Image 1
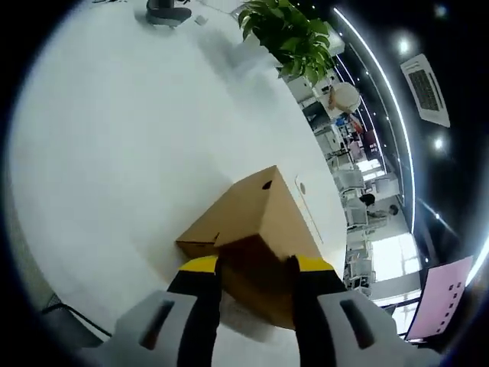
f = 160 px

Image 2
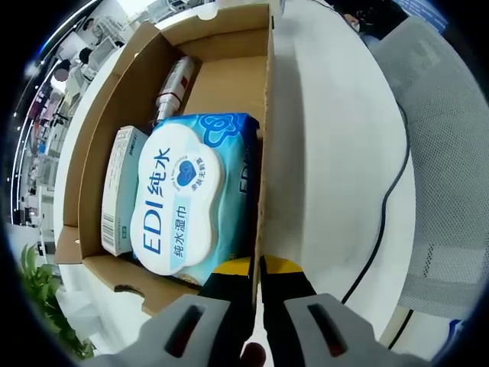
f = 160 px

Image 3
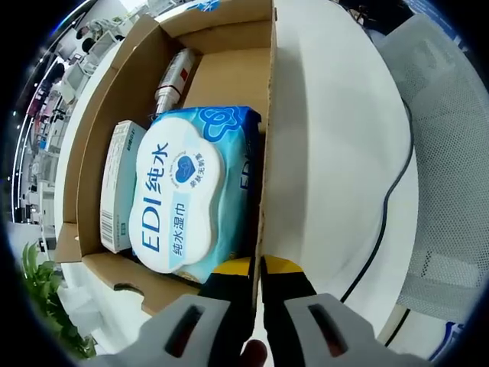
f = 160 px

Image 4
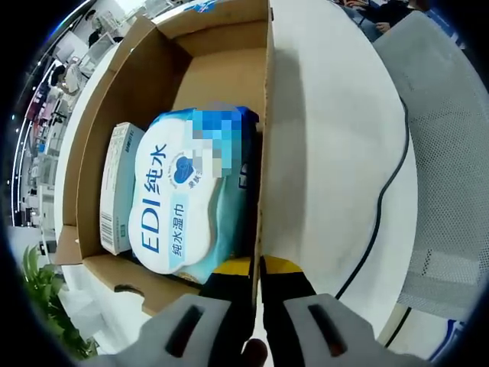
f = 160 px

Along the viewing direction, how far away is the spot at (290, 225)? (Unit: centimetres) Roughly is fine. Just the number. 14
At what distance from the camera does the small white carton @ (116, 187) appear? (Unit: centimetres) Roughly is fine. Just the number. 10
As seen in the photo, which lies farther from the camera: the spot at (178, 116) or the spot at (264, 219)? spot at (264, 219)
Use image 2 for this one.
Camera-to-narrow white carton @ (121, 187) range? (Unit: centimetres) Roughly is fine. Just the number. 10
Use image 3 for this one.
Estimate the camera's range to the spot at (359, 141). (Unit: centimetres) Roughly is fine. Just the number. 13
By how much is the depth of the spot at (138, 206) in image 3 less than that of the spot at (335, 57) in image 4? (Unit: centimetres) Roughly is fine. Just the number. 6
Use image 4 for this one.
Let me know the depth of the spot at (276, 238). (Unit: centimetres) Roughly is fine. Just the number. 14
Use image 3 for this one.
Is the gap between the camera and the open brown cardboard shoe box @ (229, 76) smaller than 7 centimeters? no
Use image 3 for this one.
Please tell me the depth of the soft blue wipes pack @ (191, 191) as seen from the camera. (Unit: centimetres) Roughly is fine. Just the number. 9
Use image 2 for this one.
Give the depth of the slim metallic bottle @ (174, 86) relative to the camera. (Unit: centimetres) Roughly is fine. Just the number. 15
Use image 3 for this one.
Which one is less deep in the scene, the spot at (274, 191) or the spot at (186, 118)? spot at (186, 118)
